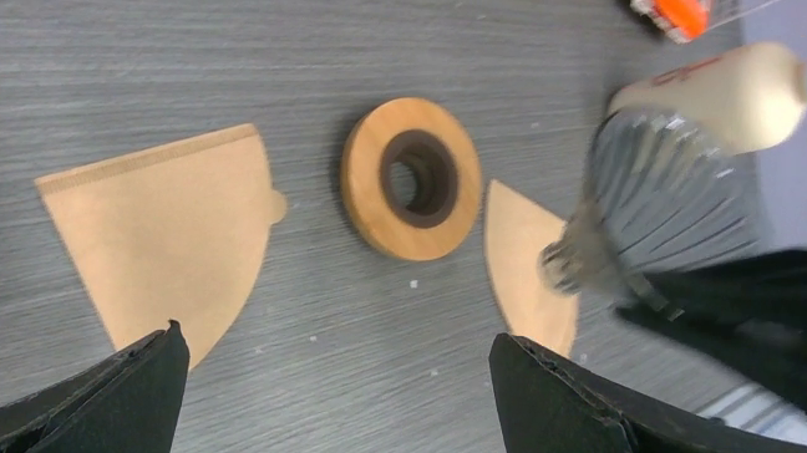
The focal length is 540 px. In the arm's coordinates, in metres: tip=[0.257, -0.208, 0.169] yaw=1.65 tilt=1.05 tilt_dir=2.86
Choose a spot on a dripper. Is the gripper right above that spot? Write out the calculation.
Dripper: at (665, 202)
Going straight down, the gripper lands at: (189, 331)
Offset right in the image ≈ 0.162 m
Offset up in the image ≈ 0.058 m
Image right, in the arm's axes = (cos(yaw), sin(yaw)) = (cos(1.65), sin(1.65)) = (-0.079, 0.997)
Image up, in the arm's axes = (-sin(yaw), cos(yaw)) = (-0.997, -0.079)
Move = offset right · image right + offset up · image up = 0.162 · (-0.079, 0.997) + 0.058 · (-0.997, -0.079) = (-0.071, 0.157) m
Goal = tip + move = (0.257, -0.208) + (-0.071, 0.157) = (0.186, -0.051) m
Distance to move = √((-0.071)² + 0.157²) = 0.172 m
Lined up (within 0.02 m)? 0.172 ≥ 0.02, so no
